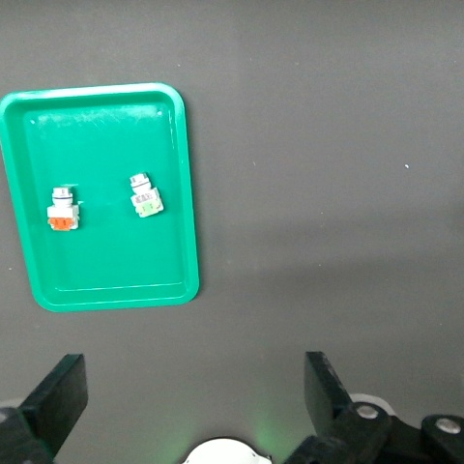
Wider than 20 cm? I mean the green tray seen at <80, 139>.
yep
